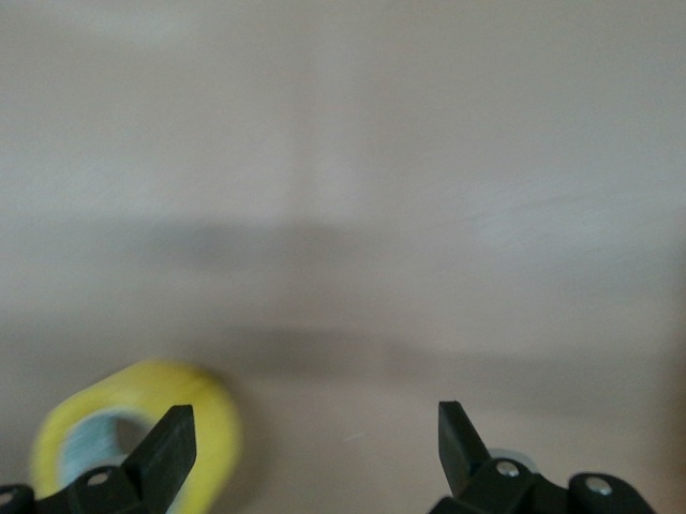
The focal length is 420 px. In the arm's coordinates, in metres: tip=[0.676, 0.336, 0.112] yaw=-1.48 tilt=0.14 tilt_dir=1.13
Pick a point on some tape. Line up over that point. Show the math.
Tape: pixel (77, 438)
Spot straight below the gripper: (347, 340)
Offset right in the image ≈ -0.156 m
Offset up in the image ≈ -0.049 m
Image right, in the arm's axes = (cos(yaw), sin(yaw)) = (cos(-1.48), sin(-1.48)) = (0.091, -0.996)
Image up, in the arm's axes = (-sin(yaw), cos(yaw)) = (0.996, 0.091)
Move = offset right × image right + offset up × image up = -0.156 × (0.091, -0.996) + (-0.049) × (0.996, 0.091) = (-0.063, 0.151) m
New position = tip + move = (0.676, 0.336) + (-0.063, 0.151) = (0.613, 0.487) m
Length of the move = √((-0.063)² + 0.151²) = 0.164 m
Lined up to begin with (within 0.02 m)? 0.164 ≥ 0.02, so no
